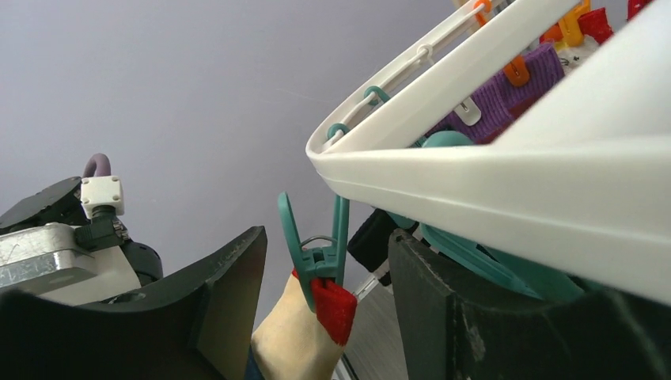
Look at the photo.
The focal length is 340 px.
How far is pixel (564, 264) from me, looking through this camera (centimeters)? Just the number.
6.8
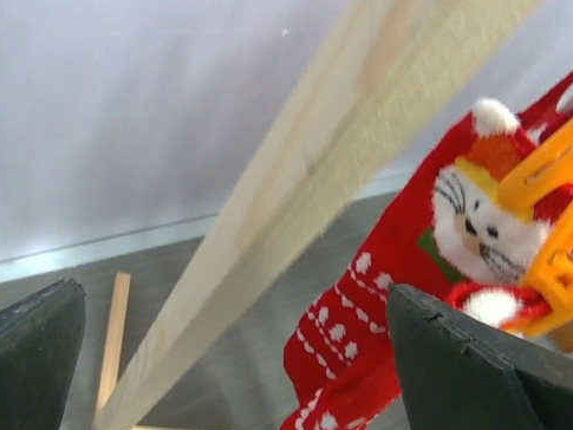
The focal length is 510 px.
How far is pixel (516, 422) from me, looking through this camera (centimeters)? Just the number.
8.2
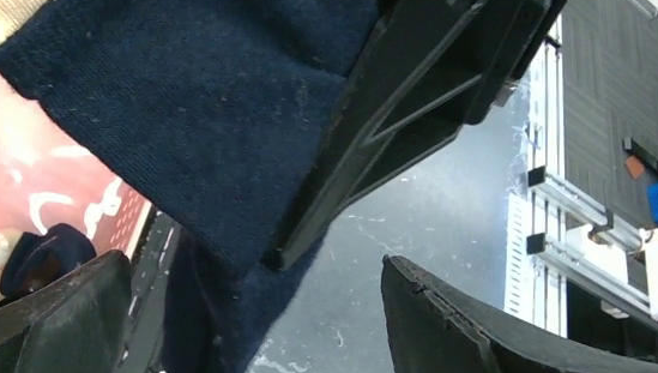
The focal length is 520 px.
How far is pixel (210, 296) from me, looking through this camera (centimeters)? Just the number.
12.2
